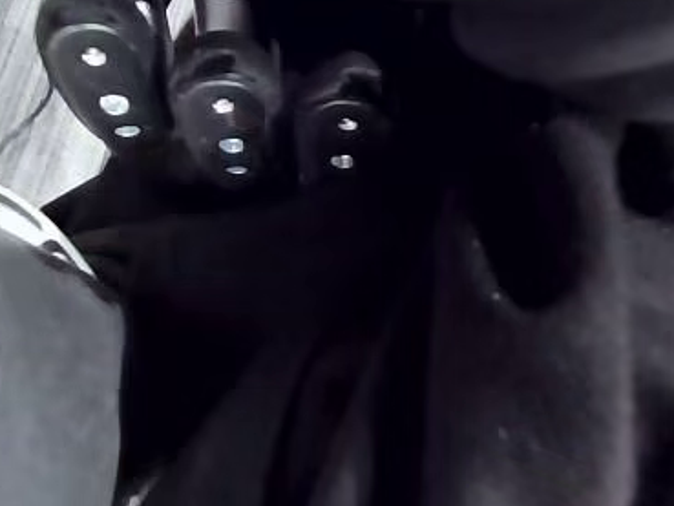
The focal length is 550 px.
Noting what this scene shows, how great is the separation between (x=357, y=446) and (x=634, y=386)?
0.033 metres

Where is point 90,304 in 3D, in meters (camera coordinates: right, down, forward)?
(-0.045, 0.009, 0.105)

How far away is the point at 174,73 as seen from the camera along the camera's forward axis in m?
0.094

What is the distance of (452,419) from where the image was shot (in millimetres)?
62

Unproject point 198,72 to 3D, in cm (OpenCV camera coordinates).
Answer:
(-2.3, -3.1, 9.1)

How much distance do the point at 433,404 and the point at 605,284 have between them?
24 mm

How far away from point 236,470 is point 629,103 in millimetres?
72

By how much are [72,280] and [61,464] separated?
31 millimetres

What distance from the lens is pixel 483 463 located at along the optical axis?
0.195 feet

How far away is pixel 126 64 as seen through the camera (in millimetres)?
94

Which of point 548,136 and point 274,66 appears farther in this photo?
point 274,66

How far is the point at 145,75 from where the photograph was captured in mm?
97

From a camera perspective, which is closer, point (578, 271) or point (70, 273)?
point (578, 271)

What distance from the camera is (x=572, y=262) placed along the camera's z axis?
2.46 inches

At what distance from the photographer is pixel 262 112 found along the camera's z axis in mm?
97

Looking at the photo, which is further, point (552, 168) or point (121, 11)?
point (121, 11)

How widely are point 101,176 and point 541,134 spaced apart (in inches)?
4.03

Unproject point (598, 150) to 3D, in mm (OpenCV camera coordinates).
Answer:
(33, -13, 66)

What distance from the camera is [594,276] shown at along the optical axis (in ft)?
0.200

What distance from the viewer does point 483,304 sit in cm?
6.5

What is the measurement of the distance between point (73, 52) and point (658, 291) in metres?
0.094
